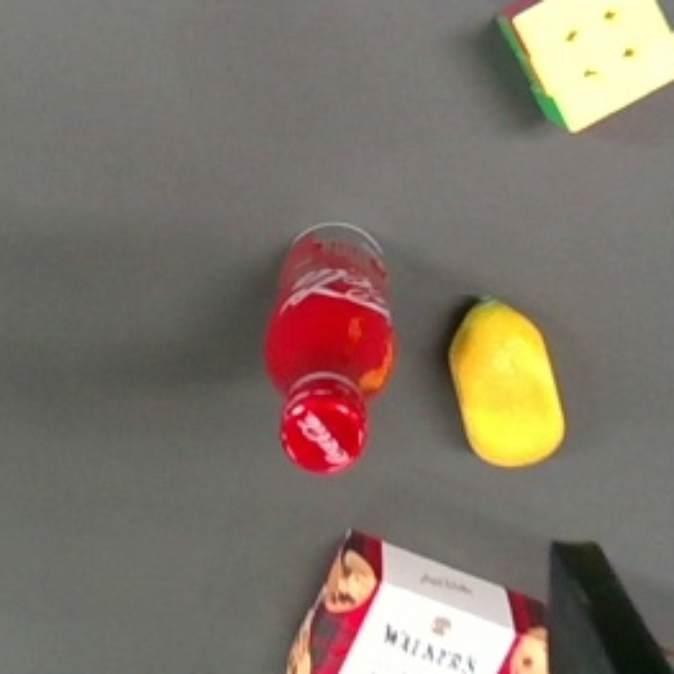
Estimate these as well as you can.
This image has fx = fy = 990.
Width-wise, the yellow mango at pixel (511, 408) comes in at five centimetres.
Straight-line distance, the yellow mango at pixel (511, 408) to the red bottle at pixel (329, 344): fourteen centimetres.
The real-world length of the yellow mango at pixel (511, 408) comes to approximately eight centimetres.
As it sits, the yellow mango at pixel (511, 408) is five centimetres tall.
